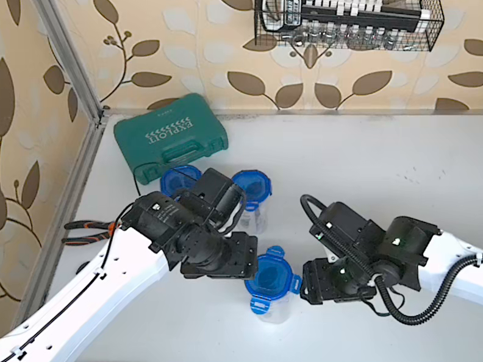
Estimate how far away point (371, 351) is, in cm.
83.5
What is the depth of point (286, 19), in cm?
88.8
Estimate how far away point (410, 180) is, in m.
1.101
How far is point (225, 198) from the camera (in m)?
0.600
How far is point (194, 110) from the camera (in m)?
1.222
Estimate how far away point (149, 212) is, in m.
0.519
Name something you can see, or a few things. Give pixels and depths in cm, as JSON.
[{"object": "green plastic tool case", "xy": [185, 131], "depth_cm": 113.2}, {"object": "black socket wrench set", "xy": [314, 16], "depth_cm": 87.3}]
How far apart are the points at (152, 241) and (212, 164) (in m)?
0.652
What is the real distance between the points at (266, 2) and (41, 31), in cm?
55.5
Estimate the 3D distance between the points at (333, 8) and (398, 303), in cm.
53.1
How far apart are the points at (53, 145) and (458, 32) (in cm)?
101.0
